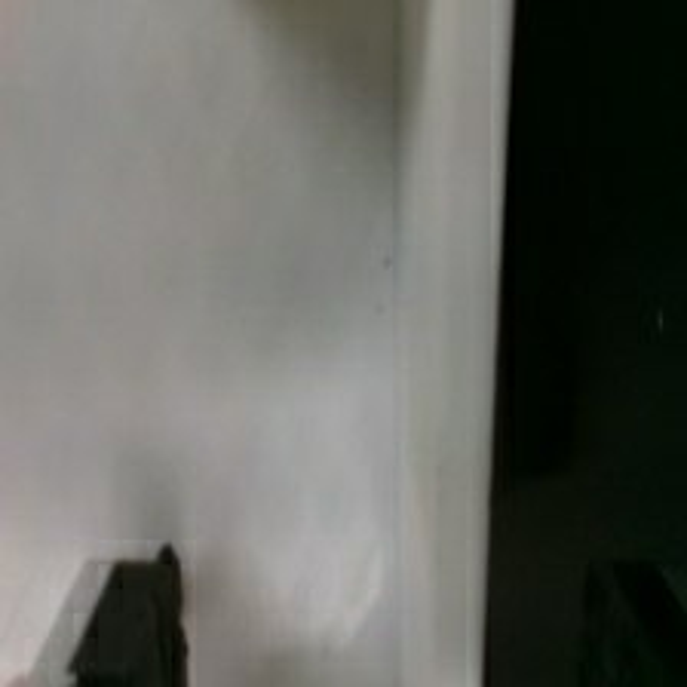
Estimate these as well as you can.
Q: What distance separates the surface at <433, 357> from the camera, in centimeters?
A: 9.1 cm
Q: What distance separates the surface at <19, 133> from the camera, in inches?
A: 3.0 in
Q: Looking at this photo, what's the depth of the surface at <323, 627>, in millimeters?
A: 98 mm
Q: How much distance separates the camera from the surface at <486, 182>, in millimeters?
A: 86 mm
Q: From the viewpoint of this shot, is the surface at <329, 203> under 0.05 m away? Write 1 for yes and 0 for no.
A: 0
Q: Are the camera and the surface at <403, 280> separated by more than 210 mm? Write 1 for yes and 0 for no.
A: 0
